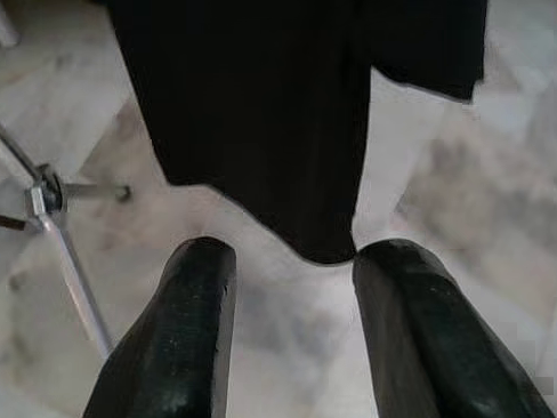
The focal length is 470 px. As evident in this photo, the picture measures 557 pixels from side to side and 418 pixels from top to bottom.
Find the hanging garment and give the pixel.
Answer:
(263, 81)

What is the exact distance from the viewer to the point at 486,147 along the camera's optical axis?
3.042 ft

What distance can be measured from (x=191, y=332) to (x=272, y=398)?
0.65m

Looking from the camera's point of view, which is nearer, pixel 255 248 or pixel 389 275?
pixel 389 275

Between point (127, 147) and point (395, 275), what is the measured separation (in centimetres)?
93.8

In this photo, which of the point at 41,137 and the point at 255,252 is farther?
the point at 41,137

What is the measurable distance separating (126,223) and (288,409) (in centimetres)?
44.2

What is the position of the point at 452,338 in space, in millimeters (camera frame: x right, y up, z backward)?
(24, -18, -63)

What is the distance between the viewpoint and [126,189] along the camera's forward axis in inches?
33.90

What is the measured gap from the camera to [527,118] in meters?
0.97

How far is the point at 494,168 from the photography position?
2.950 feet

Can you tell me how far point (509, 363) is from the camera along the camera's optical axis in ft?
0.20

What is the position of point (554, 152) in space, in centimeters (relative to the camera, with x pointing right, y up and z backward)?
(54.2, 11.1, -91.9)

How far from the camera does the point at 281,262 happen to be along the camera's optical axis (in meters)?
0.79

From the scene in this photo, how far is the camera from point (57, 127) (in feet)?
3.23

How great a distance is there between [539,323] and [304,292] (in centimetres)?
37.8

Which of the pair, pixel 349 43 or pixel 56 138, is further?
pixel 56 138

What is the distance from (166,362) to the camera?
5.7 centimetres
